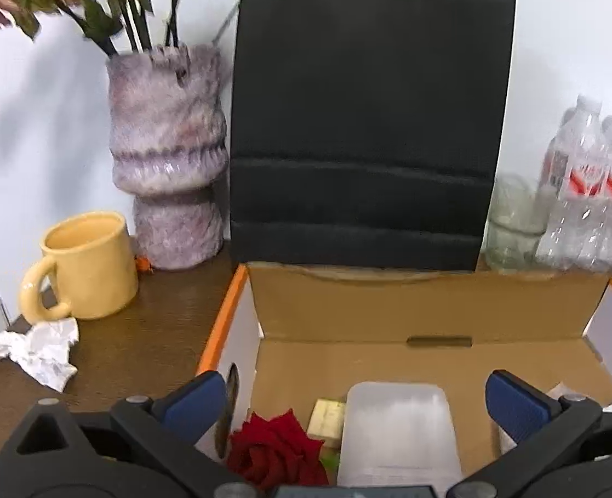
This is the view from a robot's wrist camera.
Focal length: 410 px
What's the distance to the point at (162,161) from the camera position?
Maybe 15.3 inches.
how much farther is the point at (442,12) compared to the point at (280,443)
About 4.7 inches further away.
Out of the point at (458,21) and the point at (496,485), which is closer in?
The point at (496,485) sits closer.
